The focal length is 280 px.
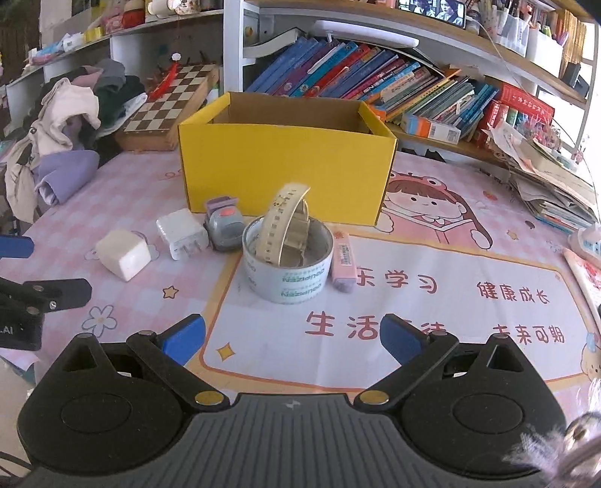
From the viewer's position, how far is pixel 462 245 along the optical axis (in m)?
0.332

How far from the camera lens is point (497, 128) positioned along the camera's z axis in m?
0.531

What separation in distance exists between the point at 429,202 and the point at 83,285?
45.8 cm

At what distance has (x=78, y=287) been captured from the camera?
0.134 m

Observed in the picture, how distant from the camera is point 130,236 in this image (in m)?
0.261

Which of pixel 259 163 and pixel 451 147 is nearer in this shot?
pixel 259 163

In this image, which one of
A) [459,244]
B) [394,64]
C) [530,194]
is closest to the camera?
[459,244]

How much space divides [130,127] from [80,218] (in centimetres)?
26.9

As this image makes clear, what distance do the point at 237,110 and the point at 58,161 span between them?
1.157ft

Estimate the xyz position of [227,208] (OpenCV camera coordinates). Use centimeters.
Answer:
(-6.8, -4.4, 28.6)

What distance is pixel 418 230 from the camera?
350 millimetres

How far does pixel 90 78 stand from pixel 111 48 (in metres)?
0.213

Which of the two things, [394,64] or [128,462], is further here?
[394,64]

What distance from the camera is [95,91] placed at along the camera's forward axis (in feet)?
1.494

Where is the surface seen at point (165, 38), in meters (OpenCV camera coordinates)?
(-0.446, -0.746, 0.702)

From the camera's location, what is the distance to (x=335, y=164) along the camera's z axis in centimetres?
29.3

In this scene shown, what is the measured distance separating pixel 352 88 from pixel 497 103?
402 mm

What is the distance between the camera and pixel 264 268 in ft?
0.746

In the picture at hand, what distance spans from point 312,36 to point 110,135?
52.2 centimetres

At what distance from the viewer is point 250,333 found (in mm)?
225

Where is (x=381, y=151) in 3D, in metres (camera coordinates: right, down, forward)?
(0.097, -0.107, 0.278)

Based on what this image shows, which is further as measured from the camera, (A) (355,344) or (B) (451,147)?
(B) (451,147)

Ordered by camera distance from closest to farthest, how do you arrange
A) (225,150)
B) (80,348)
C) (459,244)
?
(80,348)
(225,150)
(459,244)
